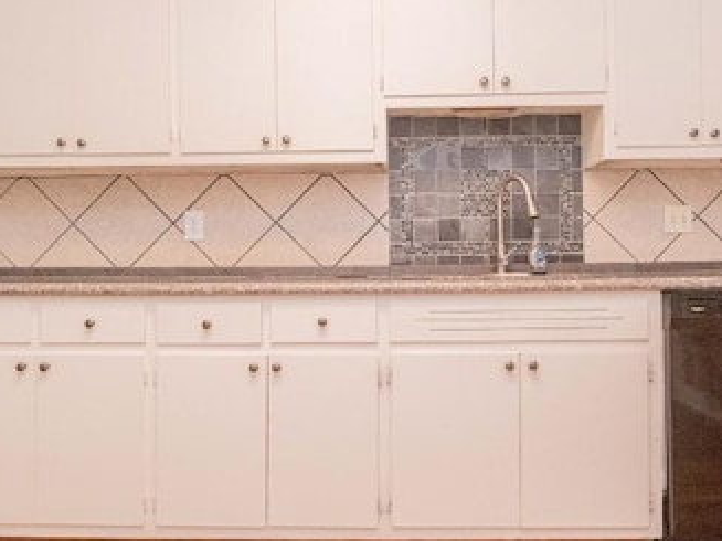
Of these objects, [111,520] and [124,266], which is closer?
[111,520]

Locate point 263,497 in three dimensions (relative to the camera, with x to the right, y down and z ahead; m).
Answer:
(-0.32, 0.75, 2.65)

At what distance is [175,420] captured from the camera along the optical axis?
265 cm

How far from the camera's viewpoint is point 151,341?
105 inches

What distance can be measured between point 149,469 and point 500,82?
1860 millimetres

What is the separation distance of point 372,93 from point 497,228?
0.76 meters

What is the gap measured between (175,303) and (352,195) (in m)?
0.98

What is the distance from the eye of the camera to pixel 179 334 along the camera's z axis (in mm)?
2657

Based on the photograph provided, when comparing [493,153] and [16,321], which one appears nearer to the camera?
[16,321]

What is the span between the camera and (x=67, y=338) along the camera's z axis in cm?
266

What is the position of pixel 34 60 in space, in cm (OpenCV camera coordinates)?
(-125, -80, 298)

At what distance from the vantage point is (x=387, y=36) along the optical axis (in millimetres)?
2976

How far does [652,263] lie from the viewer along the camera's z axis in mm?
3340

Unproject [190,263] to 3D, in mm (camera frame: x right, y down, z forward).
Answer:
(-717, -30, 3336)

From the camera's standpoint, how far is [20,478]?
2.66 meters

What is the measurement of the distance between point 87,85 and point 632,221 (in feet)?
7.38

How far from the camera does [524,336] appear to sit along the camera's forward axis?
2.66 metres

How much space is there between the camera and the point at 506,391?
2652 mm

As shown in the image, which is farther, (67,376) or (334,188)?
(334,188)

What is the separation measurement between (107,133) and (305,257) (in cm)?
93

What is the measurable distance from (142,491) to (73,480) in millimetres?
234
